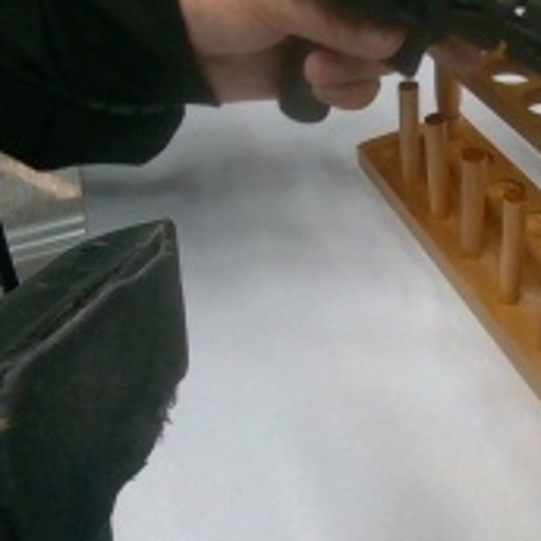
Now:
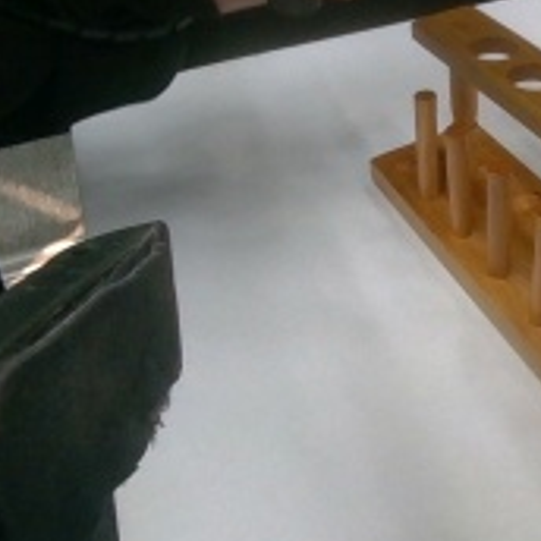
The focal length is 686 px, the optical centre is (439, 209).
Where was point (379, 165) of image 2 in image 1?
[365, 150]
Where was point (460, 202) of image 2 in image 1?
[439, 187]
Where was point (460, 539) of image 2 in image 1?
[422, 494]
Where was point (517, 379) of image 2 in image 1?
[484, 353]
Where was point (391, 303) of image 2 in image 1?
[371, 280]
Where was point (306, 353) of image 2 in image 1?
[288, 323]
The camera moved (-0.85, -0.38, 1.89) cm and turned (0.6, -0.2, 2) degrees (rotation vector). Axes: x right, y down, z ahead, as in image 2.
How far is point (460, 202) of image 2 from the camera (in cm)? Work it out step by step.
In image 1: (439, 187)
Lens distortion: small
Corrected for the turn = (439, 187) rotated by (-0.6, 0.2, -2) degrees = (441, 194)
Shift in x = 441 − 460 = -19 px
Pixels from centre = 441 − 439 = 2 px
Depth = (focal length × move right − pixels from centre × move ahead) / shift = (686 × (-0.85) − 2 × 1.89) / (-19) = (-583.1 − 3.78) / (-19) = -586.88 / (-19) = 30.9 cm
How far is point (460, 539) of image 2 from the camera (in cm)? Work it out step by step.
In image 1: (422, 494)
Lens distortion: small
Corrected for the turn = (422, 494) rotated by (-0.6, 0.2, -2) degrees = (434, 503)
Shift in y = 503 − 539 = -36 px
Pixels from centre = 503 − 209 = 294 px
Depth = (focal length × move down − pixels from centre × move ahead) / shift = (686 × (-0.38) − 294 × 1.89) / (-36) = (-260.68 − 555.66) / (-36) = -816.34 / (-36) = 22.7 cm
